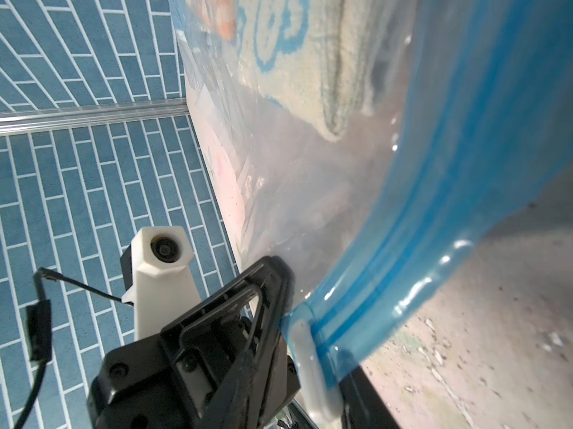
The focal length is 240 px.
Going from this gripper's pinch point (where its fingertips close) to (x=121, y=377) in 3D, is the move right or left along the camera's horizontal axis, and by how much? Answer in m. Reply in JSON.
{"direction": "left", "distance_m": 0.073}

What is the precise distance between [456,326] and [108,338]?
2.314 ft

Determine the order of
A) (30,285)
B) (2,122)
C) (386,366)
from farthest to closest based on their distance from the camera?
1. (2,122)
2. (30,285)
3. (386,366)

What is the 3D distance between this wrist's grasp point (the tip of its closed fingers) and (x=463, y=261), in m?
0.078

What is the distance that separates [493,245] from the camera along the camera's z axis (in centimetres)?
8.5

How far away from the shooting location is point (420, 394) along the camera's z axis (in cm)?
13.6

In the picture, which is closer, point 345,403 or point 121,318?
point 345,403

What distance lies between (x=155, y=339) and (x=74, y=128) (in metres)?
0.763

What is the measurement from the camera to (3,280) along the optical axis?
52.4cm

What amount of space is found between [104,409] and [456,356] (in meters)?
0.153

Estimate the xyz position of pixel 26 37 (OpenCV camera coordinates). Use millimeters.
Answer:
(-472, -300, 457)

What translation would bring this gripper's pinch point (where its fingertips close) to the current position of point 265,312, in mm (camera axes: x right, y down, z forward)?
(-11, -15, 8)

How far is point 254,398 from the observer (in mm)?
98

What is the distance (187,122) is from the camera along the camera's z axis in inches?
29.65

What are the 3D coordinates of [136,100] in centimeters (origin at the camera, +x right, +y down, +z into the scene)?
(-41.6, -29.4, 68.7)

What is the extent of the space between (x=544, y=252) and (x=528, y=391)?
0.171 feet

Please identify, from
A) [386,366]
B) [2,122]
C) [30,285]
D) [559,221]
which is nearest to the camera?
[559,221]

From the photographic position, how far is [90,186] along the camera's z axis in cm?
62.3

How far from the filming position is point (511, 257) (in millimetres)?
81

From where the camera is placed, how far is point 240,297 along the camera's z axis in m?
0.109

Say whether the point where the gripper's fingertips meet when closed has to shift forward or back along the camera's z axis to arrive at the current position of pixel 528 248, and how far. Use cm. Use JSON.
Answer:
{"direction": "back", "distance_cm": 1.7}

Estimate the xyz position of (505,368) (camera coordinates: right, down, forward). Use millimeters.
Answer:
(85, 56, 91)

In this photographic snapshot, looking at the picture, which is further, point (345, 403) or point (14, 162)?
point (14, 162)

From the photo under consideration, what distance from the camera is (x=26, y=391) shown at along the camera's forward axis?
49.3 centimetres

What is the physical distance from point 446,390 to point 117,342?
2.238 ft

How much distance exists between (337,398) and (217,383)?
0.061 meters
